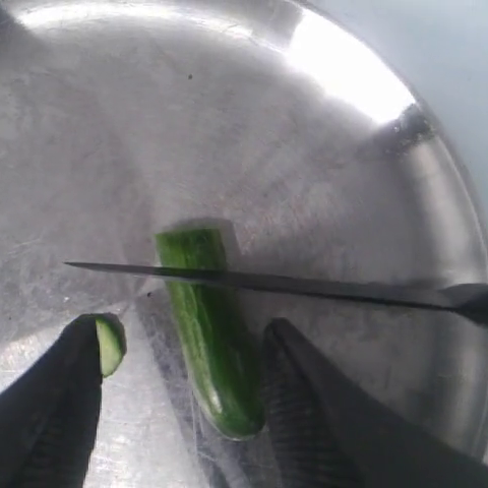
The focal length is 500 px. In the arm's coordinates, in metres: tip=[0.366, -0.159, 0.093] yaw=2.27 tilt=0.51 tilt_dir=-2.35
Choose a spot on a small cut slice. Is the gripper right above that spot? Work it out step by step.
Small cut slice: at (111, 345)
Going straight down, the gripper lands at: (187, 334)
Error right in the picture ≈ -0.029 m
Error up in the picture ≈ -0.005 m
Picture right, in the arm's axes = (cos(yaw), sin(yaw)) = (cos(2.27), sin(2.27)) = (-0.644, 0.765)
Picture up, in the arm's axes = (-sin(yaw), cos(yaw)) = (-0.765, -0.644)
Move = error right · picture right + error up · picture up = -0.029 · (-0.644, 0.765) + (-0.005) · (-0.765, -0.644) = (0.023, -0.019) m
Goal = tip + move = (0.366, -0.159) + (0.023, -0.019) = (0.389, -0.178) m
Length of the move = √(0.023² + (-0.019)²) = 0.030 m
Lined up (within 0.02 m)? 0.030 ≥ 0.02, so no
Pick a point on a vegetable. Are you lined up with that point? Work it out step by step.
Vegetable: at (209, 337)
Going straight down, the gripper lands at: (187, 334)
Error right in the picture ≈ 0.007 m
Error up in the picture ≈ -0.001 m
Picture right, in the arm's axes = (cos(yaw), sin(yaw)) = (cos(2.27), sin(2.27)) = (-0.644, 0.765)
Picture up, in the arm's axes = (-sin(yaw), cos(yaw)) = (-0.765, -0.644)
Move = error right · picture right + error up · picture up = 0.007 · (-0.644, 0.765) + (-0.001) · (-0.765, -0.644) = (-0.004, 0.006) m
Goal = tip + move = (0.366, -0.159) + (-0.004, 0.006) = (0.362, -0.153) m
Length of the move = √((-0.004)² + 0.006²) = 0.007 m
Lined up (within 0.02 m)? 0.007 < 0.02, so yes
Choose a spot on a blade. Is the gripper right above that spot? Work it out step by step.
Blade: at (279, 286)
Going straight down, the gripper lands at: (187, 334)
Error right in the picture ≈ 0.035 m
Error up in the picture ≈ 0.018 m
Picture right, in the arm's axes = (cos(yaw), sin(yaw)) = (cos(2.27), sin(2.27)) = (-0.644, 0.765)
Picture up, in the arm's axes = (-sin(yaw), cos(yaw)) = (-0.765, -0.644)
Move = error right · picture right + error up · picture up = 0.035 · (-0.644, 0.765) + 0.018 · (-0.765, -0.644) = (-0.036, 0.015) m
Goal = tip + move = (0.366, -0.159) + (-0.036, 0.015) = (0.330, -0.144) m
Length of the move = √((-0.036)² + 0.015²) = 0.039 m
Lined up (within 0.02 m)? 0.039 ≥ 0.02, so no
